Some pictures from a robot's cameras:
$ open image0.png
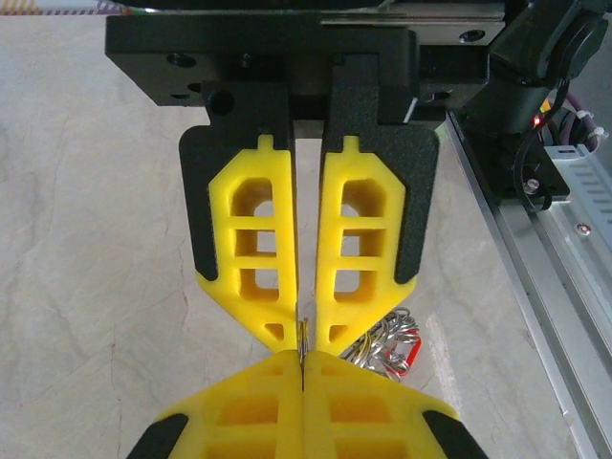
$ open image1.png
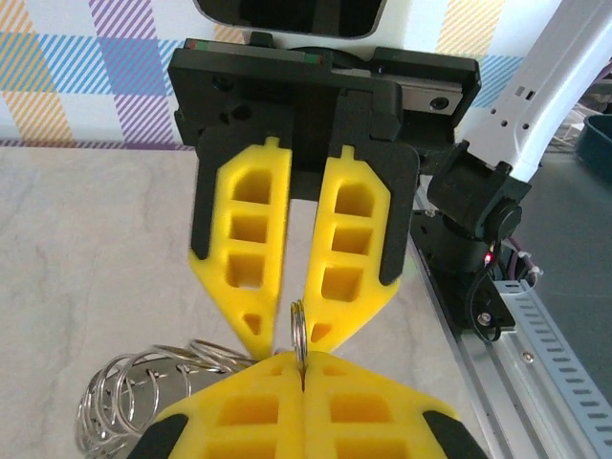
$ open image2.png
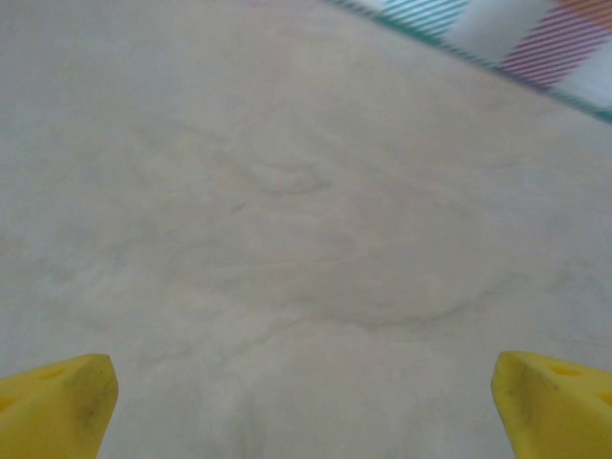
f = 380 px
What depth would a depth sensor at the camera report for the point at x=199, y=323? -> 25.1 centimeters
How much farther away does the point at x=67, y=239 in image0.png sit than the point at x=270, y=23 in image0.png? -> 21.6 centimeters
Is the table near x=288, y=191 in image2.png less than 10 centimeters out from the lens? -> no
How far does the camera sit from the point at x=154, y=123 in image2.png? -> 30.1 centimeters
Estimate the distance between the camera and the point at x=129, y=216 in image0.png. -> 31.1 centimeters
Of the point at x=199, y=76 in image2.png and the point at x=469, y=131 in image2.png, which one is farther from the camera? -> the point at x=469, y=131 in image2.png
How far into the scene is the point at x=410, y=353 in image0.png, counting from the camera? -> 24.0 centimeters
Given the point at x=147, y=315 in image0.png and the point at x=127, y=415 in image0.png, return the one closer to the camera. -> the point at x=127, y=415 in image0.png
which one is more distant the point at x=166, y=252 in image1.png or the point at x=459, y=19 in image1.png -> the point at x=459, y=19 in image1.png
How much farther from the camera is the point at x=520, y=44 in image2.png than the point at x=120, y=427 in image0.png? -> 24.9 centimeters
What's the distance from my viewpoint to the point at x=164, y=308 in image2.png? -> 24.8 centimeters
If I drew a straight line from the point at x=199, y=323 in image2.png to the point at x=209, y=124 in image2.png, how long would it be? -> 16.5 centimeters
